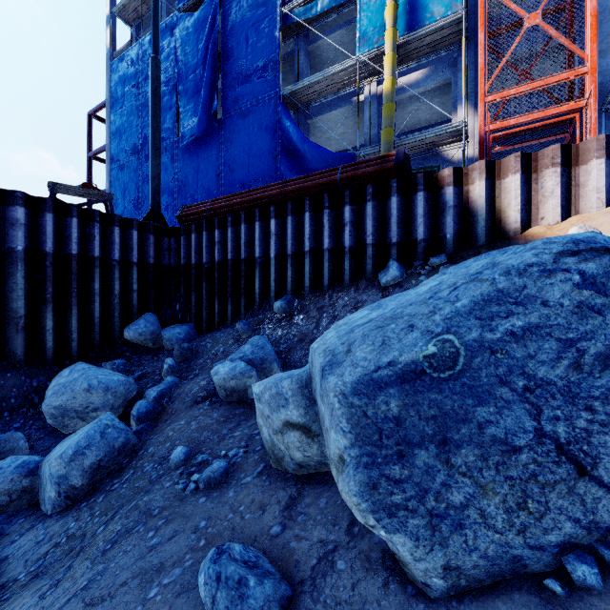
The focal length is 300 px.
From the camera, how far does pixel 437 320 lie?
113 cm

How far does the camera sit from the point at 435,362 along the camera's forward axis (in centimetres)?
108

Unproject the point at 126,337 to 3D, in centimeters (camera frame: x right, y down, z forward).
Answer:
(-459, 84, 784)

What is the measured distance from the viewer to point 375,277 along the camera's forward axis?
20.3 ft

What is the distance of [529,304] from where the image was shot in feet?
3.42

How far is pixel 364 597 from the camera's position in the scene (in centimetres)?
114

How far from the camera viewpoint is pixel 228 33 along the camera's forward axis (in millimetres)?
16797

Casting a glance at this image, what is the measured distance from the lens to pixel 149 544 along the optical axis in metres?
2.06

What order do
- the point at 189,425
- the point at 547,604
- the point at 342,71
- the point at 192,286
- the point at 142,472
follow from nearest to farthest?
the point at 547,604 < the point at 142,472 < the point at 189,425 < the point at 192,286 < the point at 342,71

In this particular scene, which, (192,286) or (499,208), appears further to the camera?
(192,286)

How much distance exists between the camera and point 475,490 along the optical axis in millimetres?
1010

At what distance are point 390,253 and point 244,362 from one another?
358 centimetres

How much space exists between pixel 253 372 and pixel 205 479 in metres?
1.99

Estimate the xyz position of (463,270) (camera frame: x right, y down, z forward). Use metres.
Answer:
(0.75, -0.16, 1.44)

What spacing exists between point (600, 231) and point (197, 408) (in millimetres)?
5901

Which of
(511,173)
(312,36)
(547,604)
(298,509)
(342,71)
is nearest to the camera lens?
(547,604)

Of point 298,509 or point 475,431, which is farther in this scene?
point 298,509

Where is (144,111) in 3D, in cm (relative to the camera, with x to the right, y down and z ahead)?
(-1105, -1334, 2098)

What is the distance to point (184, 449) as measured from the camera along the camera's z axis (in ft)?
10.5

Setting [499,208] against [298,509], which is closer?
[298,509]

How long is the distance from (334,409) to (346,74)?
16.9 metres

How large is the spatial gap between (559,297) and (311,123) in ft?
61.3

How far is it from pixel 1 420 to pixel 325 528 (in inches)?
292
